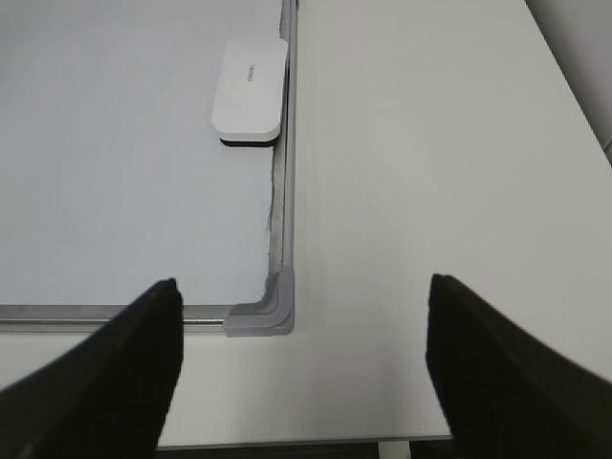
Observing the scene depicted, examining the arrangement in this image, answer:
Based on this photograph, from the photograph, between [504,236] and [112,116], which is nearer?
[504,236]

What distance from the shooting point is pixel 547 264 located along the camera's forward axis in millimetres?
363

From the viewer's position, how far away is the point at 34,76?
1.580ft

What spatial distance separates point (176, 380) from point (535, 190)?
1.221 ft

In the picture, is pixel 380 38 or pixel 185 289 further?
pixel 380 38

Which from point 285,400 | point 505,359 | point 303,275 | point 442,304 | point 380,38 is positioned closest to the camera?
point 505,359

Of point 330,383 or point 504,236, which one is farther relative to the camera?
point 504,236

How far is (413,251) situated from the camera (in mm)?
370

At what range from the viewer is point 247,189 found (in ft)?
1.28

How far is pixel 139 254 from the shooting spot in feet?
1.18

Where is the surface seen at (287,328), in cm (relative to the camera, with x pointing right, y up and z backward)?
(-1.4, -8.0, -32.3)

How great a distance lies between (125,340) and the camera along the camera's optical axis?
3.44 inches

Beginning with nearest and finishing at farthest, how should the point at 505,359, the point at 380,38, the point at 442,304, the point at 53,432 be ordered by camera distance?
the point at 53,432, the point at 505,359, the point at 442,304, the point at 380,38

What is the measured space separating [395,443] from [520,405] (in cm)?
24.8

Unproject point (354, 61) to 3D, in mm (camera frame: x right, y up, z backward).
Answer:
(50, 162, -506)

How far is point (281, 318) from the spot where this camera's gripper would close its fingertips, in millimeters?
206

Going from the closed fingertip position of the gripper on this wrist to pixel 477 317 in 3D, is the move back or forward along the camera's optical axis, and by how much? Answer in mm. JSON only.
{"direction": "back", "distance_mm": 26}

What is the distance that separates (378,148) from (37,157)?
0.999 ft

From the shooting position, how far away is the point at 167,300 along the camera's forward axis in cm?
10.6

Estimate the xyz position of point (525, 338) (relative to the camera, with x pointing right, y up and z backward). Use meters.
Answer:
(0.041, -0.024, -0.089)

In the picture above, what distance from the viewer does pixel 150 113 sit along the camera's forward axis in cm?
45.1

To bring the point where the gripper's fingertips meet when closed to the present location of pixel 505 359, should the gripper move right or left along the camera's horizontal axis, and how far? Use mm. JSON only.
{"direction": "right", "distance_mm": 35}

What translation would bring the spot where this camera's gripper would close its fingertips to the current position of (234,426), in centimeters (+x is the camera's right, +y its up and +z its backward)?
(-4.5, -11.0, -17.6)

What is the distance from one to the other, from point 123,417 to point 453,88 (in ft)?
1.53

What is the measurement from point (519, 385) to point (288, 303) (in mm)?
260

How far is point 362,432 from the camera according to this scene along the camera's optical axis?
0.29 m
